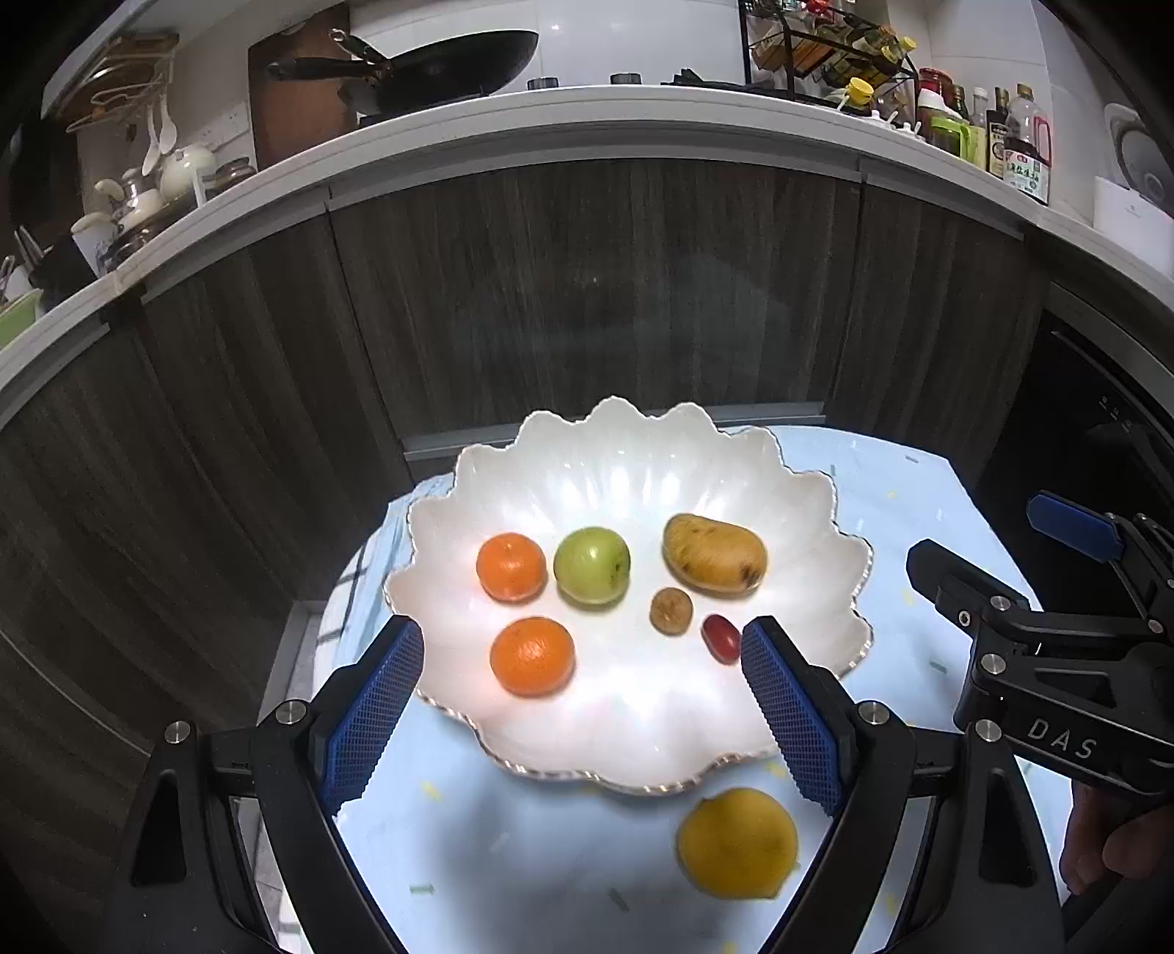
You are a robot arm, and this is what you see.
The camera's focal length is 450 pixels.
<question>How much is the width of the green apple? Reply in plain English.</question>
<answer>Side to side, the width of the green apple is about 4.7 cm.</answer>
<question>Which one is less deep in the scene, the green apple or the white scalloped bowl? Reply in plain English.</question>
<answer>The green apple and the white scalloped bowl differ in depth, and the closer of them is the white scalloped bowl.</answer>
